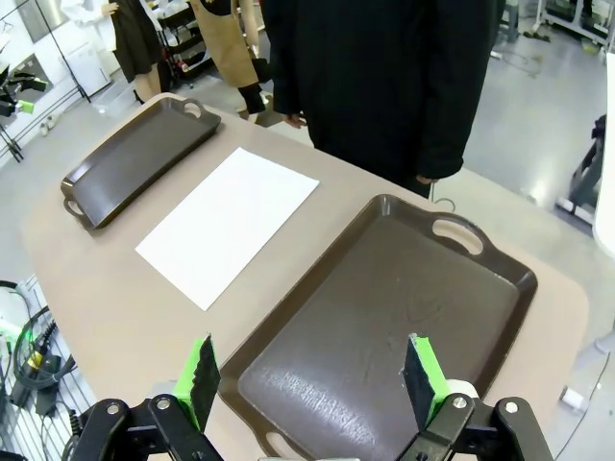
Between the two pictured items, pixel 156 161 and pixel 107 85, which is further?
pixel 107 85

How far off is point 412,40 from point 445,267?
0.378m

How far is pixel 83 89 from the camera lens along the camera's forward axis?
3191 millimetres

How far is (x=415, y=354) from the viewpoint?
0.402ft

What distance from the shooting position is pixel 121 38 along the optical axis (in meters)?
1.636

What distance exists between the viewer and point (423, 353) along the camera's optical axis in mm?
119

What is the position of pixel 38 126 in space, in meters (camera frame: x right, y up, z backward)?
(-3.258, 1.386, -3.107)

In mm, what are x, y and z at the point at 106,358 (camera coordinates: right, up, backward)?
(-329, -190, -474)

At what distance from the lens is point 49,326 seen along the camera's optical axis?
677mm

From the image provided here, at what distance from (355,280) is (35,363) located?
0.767m

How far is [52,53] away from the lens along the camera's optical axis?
276.9 centimetres

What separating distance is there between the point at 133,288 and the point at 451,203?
154.0 cm

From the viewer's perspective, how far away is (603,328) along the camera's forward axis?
1.141 meters

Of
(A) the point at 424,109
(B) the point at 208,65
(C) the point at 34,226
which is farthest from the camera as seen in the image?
(B) the point at 208,65

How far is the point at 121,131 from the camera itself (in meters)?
0.813

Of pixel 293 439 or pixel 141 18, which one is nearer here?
pixel 293 439

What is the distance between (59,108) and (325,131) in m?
4.162

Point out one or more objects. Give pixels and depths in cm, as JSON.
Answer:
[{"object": "sheet", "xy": [229, 220], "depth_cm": 59.6}]
